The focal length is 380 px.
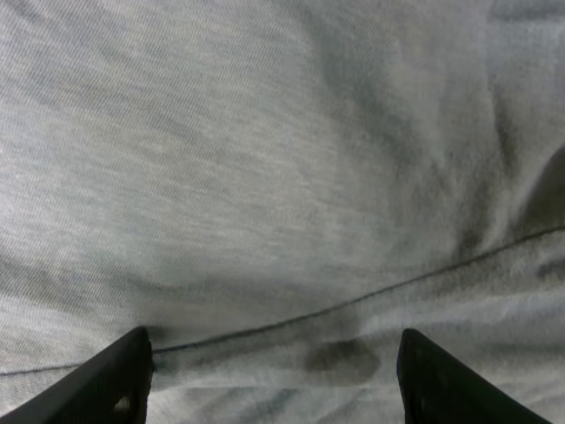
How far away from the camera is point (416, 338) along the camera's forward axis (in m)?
0.086

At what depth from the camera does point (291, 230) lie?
0.093 meters

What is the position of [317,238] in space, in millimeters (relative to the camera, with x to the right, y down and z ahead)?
(8, 6, 94)

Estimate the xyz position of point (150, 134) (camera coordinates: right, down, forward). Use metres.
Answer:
(-0.028, -0.016, 0.081)

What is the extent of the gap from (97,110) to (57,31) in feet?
0.055

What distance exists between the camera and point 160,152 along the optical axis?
0.271 feet

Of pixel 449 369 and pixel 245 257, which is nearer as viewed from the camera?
pixel 449 369

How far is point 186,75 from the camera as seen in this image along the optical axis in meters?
0.080

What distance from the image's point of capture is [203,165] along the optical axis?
0.279ft

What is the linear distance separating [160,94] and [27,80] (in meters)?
0.027

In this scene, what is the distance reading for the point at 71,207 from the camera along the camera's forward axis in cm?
8.2

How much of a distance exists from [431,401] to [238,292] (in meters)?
0.050

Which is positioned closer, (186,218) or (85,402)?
(85,402)

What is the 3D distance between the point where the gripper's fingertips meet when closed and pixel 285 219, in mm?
32

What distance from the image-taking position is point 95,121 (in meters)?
0.080

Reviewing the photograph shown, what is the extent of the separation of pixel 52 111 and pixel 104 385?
0.057 metres

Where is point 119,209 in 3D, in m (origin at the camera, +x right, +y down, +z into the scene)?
(-0.036, -0.001, 0.084)

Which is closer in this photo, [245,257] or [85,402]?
[85,402]

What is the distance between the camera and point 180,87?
0.080 meters

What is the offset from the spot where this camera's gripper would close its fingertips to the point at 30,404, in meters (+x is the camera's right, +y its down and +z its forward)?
(-0.038, -0.004, -0.036)

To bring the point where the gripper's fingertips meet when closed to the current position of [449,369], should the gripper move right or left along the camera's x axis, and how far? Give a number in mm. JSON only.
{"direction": "right", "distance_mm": 33}

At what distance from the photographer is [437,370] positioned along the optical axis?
0.074m
